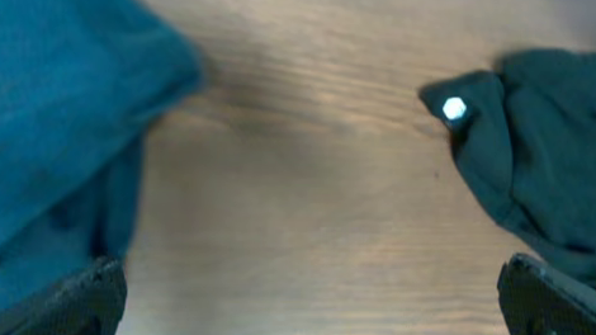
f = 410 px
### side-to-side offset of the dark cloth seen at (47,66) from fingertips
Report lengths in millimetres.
162 mm left

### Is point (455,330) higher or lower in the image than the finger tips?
Lower

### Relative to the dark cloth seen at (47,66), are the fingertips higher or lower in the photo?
Lower

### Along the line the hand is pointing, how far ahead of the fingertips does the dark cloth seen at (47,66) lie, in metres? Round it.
About 0.17 m

